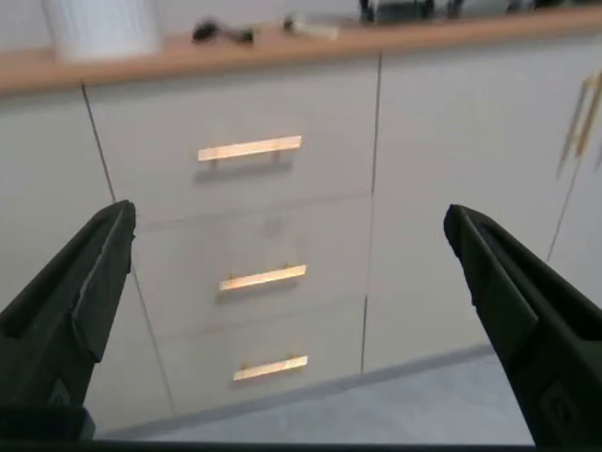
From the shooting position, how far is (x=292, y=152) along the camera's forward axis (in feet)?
2.174

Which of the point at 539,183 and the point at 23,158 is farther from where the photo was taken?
the point at 539,183

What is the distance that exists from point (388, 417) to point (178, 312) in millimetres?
516

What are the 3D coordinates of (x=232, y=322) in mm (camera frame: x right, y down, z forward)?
(-135, 187, 792)

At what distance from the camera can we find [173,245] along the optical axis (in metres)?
0.665

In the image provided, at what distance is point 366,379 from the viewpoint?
40.13 inches

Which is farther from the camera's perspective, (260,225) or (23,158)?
(260,225)

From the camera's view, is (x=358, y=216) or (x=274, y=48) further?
(x=358, y=216)

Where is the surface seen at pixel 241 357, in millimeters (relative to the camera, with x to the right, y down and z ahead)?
(-126, 273, 848)

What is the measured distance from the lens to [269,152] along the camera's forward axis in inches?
25.50

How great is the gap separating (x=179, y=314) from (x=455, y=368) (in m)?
0.691

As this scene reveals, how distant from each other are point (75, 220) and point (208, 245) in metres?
0.211

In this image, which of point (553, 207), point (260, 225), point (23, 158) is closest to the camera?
point (23, 158)

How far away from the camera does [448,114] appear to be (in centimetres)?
73.3

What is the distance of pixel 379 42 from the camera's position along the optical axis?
0.614m

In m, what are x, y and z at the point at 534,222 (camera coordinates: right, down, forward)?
(0.510, -0.007, 0.952)

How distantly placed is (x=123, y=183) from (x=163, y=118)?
0.376ft

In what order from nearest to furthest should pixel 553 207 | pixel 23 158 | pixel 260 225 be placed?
1. pixel 23 158
2. pixel 260 225
3. pixel 553 207

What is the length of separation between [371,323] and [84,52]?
0.755 m

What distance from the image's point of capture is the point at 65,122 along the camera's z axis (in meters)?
0.517

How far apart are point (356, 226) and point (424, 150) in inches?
7.11

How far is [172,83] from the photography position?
1.786 ft

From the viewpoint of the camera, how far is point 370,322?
932mm
